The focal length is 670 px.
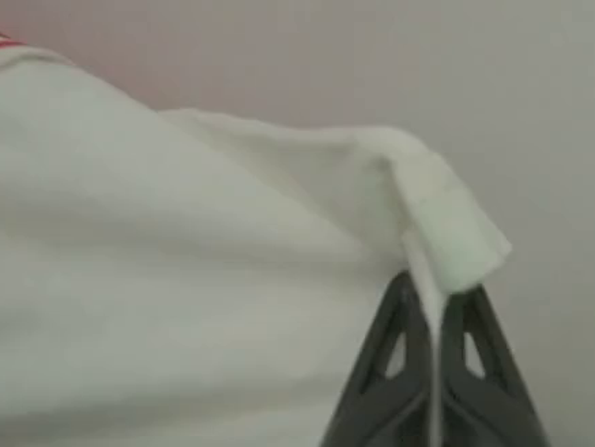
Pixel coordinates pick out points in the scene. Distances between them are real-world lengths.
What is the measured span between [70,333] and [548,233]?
0.243 m

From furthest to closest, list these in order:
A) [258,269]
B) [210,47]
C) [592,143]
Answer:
[210,47]
[592,143]
[258,269]

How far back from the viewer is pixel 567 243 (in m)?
0.311

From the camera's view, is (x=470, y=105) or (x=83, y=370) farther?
(x=470, y=105)

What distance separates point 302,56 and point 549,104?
11.0cm

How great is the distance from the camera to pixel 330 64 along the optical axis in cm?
29.7

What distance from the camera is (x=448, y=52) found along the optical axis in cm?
27.2

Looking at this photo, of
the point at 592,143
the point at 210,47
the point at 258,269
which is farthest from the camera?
the point at 210,47

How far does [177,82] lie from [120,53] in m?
0.029

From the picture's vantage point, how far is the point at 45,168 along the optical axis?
0.401 feet

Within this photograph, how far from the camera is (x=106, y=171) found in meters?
0.120

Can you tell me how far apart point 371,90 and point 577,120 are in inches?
3.60

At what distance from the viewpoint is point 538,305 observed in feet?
1.127

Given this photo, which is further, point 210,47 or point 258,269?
point 210,47

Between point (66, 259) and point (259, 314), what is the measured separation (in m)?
0.035

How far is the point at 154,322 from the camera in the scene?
125mm

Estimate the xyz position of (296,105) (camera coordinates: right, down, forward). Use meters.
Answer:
(0.000, -0.055, 0.319)

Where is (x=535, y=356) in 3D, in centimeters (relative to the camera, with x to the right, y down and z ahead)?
(13.5, 7.7, 36.9)

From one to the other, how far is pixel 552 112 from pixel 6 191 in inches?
8.54

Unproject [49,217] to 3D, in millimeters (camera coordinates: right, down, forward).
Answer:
(-41, -1, 124)

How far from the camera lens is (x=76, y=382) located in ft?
0.418

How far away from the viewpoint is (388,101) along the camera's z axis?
298 mm

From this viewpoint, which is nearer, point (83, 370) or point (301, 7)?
point (83, 370)
